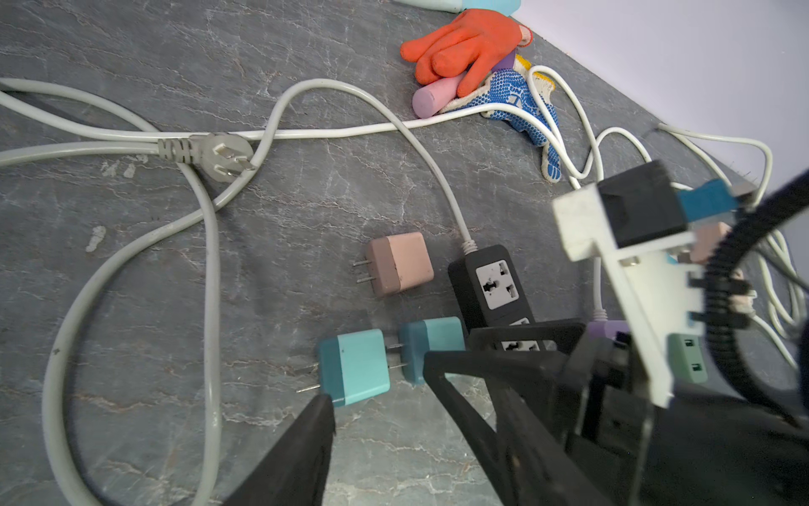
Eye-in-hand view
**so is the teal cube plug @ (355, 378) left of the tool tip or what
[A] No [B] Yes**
[B] Yes

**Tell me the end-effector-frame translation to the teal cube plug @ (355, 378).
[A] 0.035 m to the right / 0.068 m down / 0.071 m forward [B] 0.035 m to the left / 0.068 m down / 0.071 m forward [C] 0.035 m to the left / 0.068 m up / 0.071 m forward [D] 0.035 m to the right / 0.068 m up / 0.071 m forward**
[B] 0.035 m to the left / 0.068 m down / 0.071 m forward

